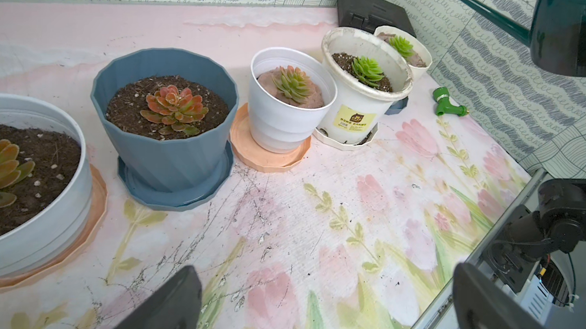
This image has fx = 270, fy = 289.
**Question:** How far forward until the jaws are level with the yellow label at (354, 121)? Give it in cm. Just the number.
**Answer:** 34.5

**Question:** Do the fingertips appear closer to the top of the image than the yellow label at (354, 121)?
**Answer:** no

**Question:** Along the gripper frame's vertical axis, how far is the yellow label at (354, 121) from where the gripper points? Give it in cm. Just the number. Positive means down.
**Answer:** 10.4

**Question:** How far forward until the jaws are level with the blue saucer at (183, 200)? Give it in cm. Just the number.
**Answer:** 20.2

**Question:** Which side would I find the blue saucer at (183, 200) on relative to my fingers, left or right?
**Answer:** left

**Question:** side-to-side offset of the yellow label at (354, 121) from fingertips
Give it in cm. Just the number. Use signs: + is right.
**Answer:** 4.6

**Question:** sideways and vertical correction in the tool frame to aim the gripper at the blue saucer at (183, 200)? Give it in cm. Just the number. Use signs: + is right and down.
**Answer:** (-18.3, 14.0)

